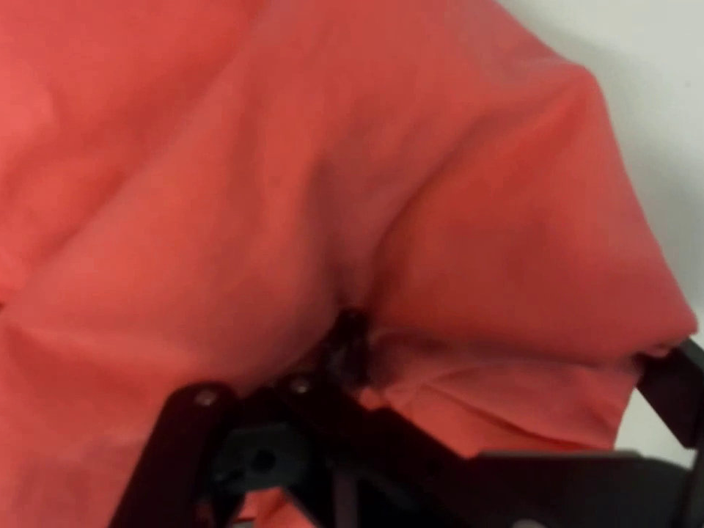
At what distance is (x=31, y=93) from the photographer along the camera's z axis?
0.119 metres

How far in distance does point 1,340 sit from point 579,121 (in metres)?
0.135

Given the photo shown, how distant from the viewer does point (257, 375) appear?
0.428 ft

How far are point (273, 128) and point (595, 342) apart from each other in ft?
0.292

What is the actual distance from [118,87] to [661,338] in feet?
0.452

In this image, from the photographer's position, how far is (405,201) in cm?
12.7

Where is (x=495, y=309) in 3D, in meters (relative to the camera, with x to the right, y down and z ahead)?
(0.035, 0.011, 0.129)

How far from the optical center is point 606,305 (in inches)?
4.80

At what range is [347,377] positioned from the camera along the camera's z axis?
14.2 cm

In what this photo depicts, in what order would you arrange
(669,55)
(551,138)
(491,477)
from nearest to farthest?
(491,477) → (551,138) → (669,55)

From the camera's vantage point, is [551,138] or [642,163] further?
[642,163]

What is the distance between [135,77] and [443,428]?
11.4cm

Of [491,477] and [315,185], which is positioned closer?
[491,477]

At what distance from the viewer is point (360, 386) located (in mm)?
147

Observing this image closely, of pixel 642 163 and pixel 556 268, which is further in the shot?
pixel 642 163

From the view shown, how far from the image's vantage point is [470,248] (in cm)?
12.7

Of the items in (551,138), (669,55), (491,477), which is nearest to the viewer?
(491,477)

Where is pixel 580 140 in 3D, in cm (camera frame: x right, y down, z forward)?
(5.1, -2.8, 11.7)

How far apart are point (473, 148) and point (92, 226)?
0.278ft

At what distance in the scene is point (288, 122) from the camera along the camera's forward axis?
11.6 cm

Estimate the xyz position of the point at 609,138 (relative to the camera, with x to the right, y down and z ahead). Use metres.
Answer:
(0.058, -0.029, 0.118)

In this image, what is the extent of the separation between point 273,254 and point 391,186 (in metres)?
0.031

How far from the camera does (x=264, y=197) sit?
0.119 m
